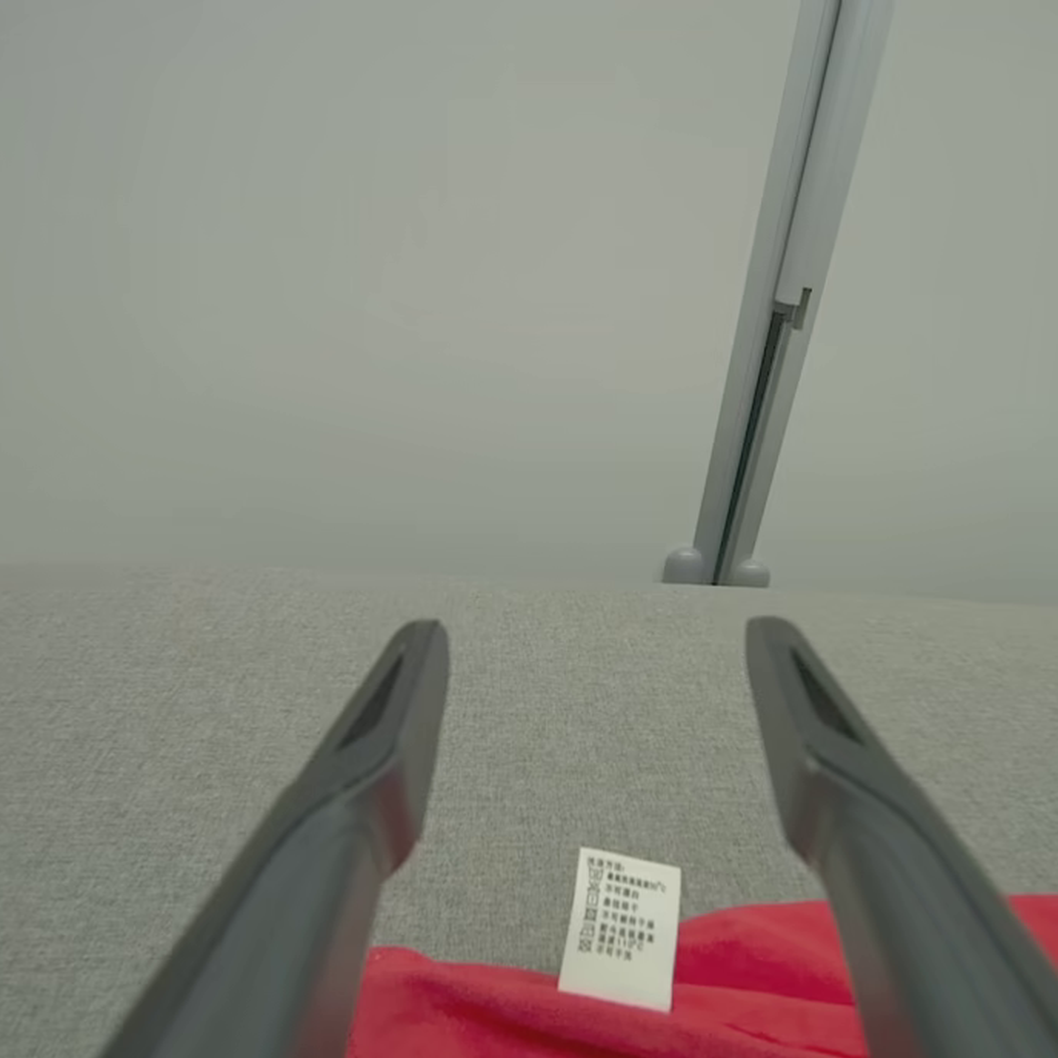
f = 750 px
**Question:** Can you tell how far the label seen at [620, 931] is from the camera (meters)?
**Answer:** 0.18 meters

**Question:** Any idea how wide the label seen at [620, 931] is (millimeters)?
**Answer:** 26 millimeters

